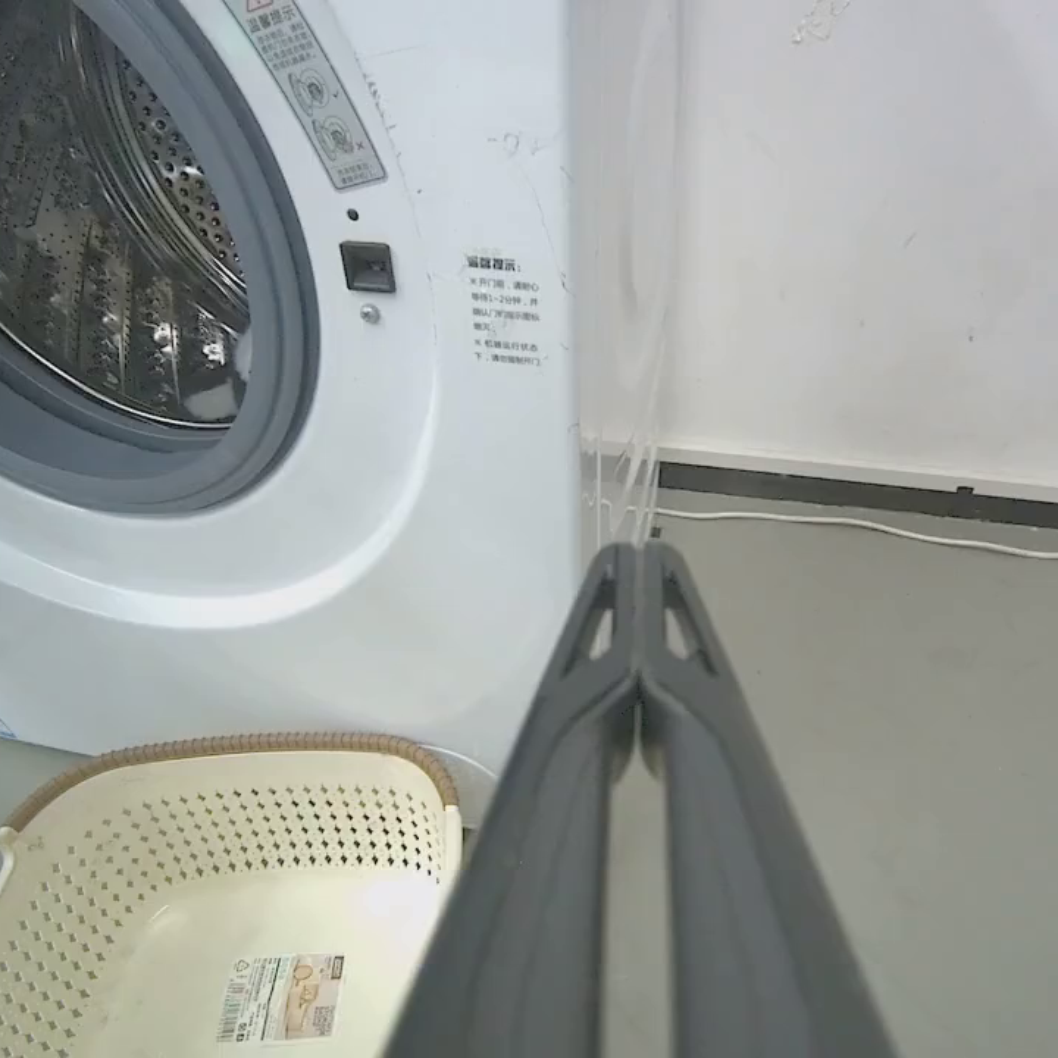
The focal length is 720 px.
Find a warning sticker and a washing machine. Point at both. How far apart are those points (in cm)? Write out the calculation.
Warning sticker: pixel (281, 986), depth: about 50.8 cm
Washing machine: pixel (275, 178), depth: about 31.1 cm
Difference across the image: about 50.0 cm
Depth difference = 50.8 - 31.1 = 19.7 cm
Distance = sqrt(difference across the image^2 + depth difference^2) = sqrt(50.0^2 + 19.7^2) = 53.7 cm
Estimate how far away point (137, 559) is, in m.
0.48
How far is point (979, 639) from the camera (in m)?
0.79
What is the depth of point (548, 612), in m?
0.41
